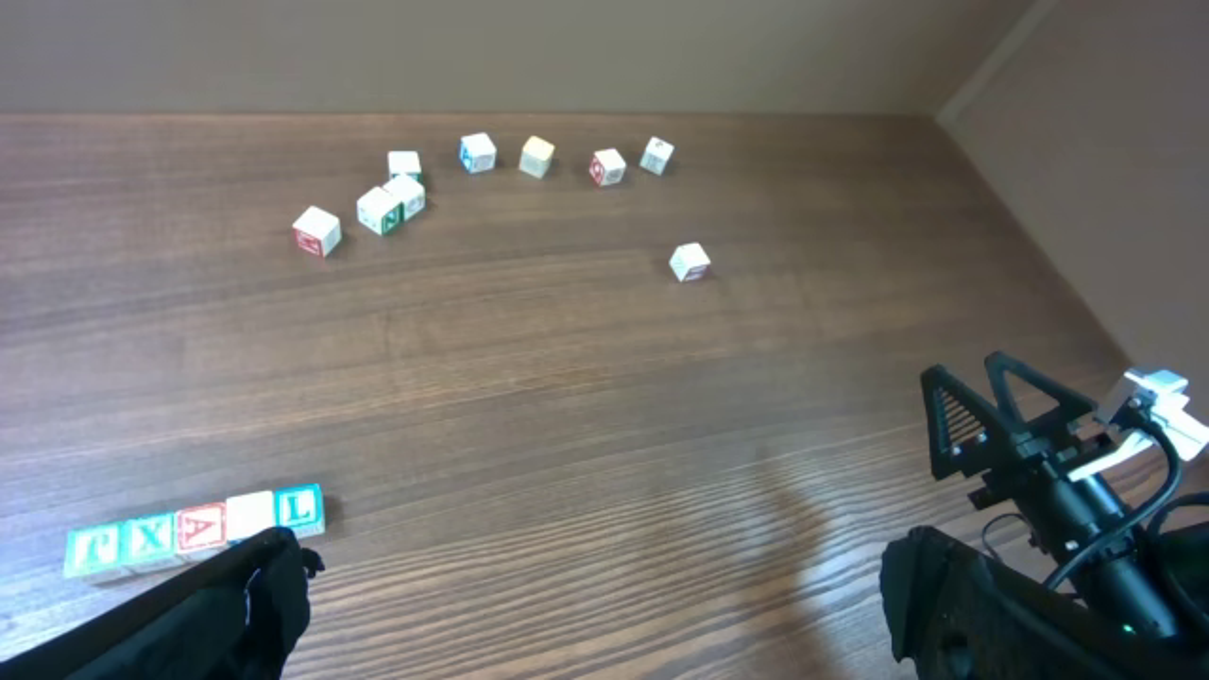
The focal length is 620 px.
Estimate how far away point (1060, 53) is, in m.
0.858
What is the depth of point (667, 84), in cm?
80.2
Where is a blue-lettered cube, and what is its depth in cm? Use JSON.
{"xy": [95, 544], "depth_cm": 40.1}
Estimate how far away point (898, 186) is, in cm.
90.3
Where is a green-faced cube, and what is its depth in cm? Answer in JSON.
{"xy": [299, 499], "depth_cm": 44.5}
